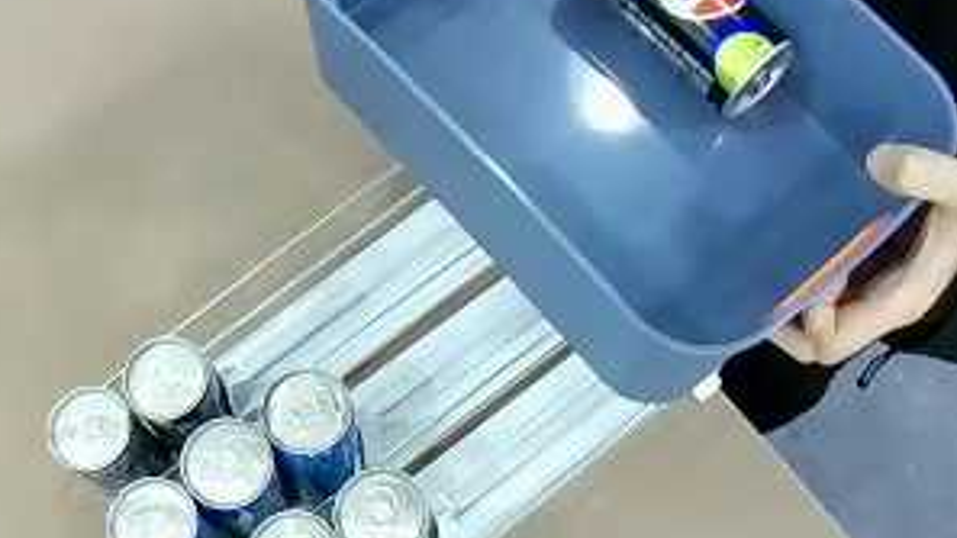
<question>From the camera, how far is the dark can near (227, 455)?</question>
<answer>About 63.8 centimeters.</answer>
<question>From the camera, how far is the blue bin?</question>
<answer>About 54.8 centimeters.</answer>
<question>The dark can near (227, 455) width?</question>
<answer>About 5.2 centimeters.</answer>
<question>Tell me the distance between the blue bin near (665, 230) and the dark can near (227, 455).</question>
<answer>About 26.6 centimeters.</answer>
